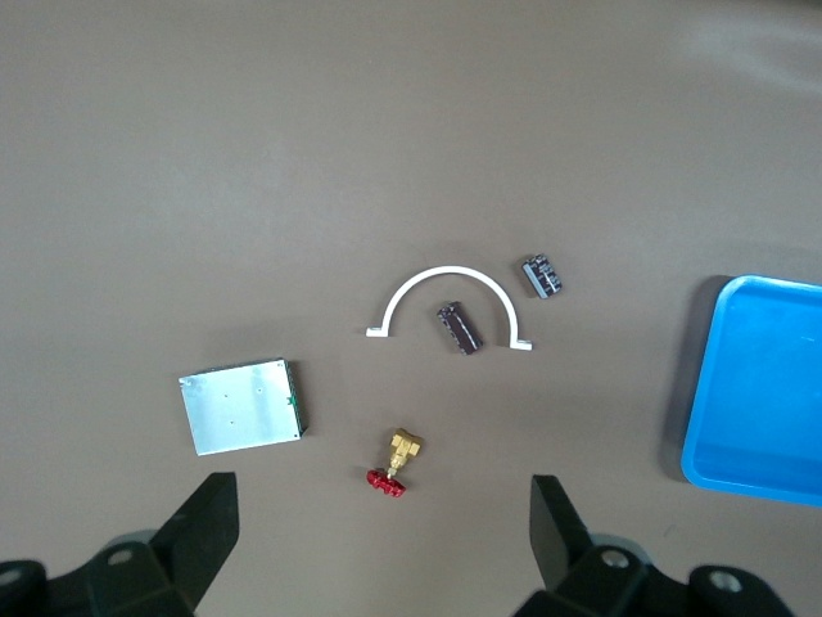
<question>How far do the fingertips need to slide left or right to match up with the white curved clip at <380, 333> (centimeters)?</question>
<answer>3.1 centimeters left.</answer>
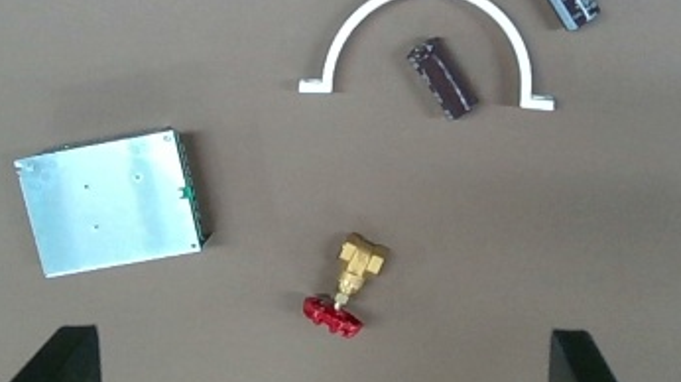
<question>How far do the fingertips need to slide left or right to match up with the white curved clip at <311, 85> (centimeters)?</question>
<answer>3.7 centimeters left.</answer>
